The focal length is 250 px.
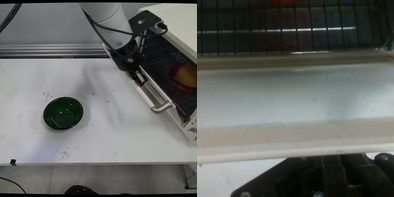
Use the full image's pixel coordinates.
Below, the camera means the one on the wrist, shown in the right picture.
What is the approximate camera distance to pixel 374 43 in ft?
1.322

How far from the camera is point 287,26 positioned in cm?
40.4

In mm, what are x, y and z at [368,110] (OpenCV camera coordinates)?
(121, 21, 416)

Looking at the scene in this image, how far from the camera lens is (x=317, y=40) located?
0.401 m

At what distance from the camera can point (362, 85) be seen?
1.398ft

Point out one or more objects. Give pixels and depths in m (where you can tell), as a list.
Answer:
- black linkage [336, 176]
- rack bars [263, 29]: 0.401 m

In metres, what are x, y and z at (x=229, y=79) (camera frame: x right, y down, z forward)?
(-0.109, -0.032, 0.411)

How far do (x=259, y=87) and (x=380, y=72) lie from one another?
21.0 cm

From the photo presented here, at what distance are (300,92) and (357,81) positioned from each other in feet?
0.326

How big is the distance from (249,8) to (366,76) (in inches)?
8.86

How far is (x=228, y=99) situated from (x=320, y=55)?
165 millimetres

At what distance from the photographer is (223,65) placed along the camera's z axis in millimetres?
409

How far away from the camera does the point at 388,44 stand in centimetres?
39.2

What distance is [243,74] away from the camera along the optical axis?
414 mm

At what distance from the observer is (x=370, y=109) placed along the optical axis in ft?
1.369
